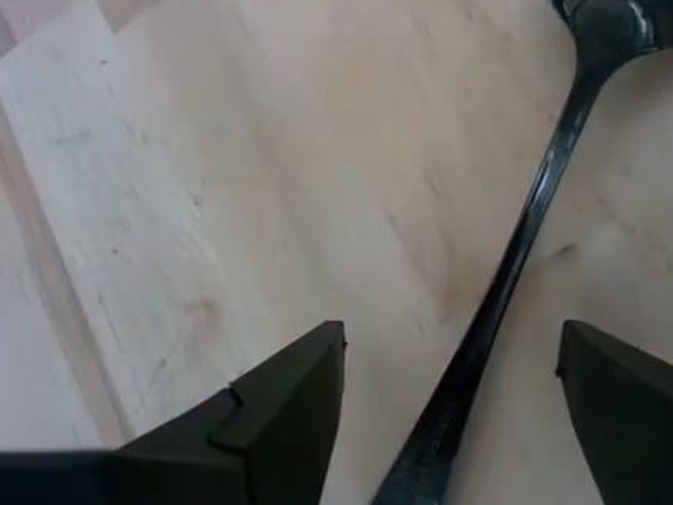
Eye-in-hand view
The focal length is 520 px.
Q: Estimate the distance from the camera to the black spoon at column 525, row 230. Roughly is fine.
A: 11 cm from the camera.
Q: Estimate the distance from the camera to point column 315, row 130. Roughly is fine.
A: 14 cm from the camera.
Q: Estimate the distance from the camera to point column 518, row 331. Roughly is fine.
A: 11 cm from the camera.
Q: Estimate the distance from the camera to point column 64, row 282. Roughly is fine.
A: 16 cm from the camera.
